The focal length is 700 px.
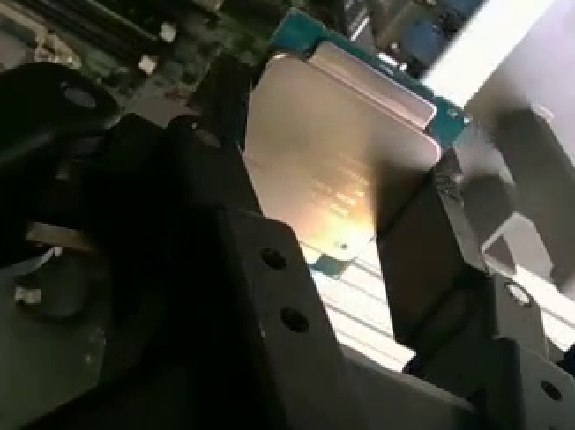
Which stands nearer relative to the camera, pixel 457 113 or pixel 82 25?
pixel 457 113

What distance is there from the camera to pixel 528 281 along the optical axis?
469 mm

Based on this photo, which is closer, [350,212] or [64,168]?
[64,168]

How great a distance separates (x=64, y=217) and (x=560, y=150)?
1.018 feet

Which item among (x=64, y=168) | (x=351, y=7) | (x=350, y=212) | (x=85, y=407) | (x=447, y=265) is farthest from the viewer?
(x=351, y=7)

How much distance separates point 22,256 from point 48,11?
28.6cm

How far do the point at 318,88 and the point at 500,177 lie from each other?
308 mm

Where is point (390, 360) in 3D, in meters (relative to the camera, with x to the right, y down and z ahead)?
(0.077, 0.107, 0.520)

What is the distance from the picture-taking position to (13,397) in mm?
352

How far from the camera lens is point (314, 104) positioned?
5.40 inches

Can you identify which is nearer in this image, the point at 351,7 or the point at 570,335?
the point at 351,7

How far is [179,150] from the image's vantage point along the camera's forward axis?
0.343 feet

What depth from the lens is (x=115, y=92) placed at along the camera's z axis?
1.233 feet

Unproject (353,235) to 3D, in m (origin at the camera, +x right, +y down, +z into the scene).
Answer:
(0.015, 0.004, 0.156)

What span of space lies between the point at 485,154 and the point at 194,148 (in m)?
0.333

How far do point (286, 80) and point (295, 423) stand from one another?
0.269 feet

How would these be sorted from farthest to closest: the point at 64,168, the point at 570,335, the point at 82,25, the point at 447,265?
the point at 570,335
the point at 82,25
the point at 447,265
the point at 64,168

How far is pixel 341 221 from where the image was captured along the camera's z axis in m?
0.153

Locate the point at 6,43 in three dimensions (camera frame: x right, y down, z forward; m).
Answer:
(-0.146, -0.090, 0.361)

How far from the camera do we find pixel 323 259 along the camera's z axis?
161 mm

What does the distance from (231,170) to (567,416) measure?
0.188ft

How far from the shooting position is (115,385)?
0.245 ft

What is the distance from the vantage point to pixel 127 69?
1.207 feet
